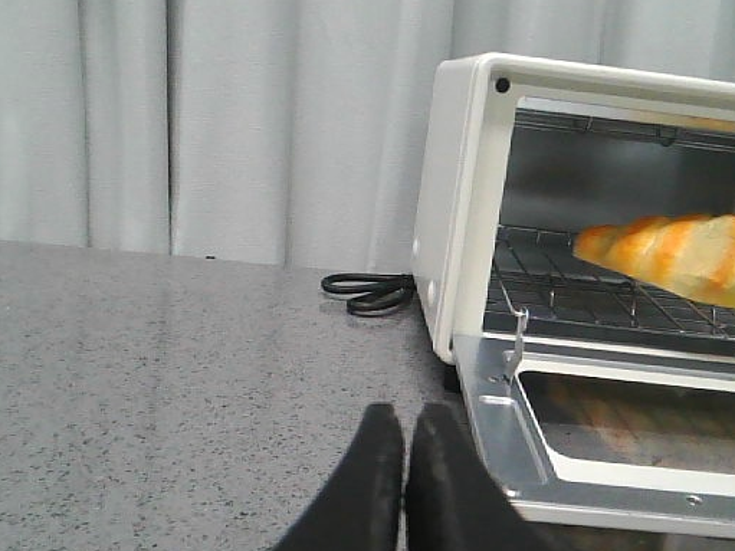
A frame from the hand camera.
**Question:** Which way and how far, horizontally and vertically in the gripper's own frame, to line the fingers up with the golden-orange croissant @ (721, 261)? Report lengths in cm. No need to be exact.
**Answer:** 18 centimeters right / 7 centimeters down

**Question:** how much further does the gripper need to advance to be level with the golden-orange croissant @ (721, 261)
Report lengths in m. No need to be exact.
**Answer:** 0.28 meters

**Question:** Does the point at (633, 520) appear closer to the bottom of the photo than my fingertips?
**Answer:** yes

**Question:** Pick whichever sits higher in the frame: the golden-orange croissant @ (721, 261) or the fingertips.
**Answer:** the golden-orange croissant @ (721, 261)

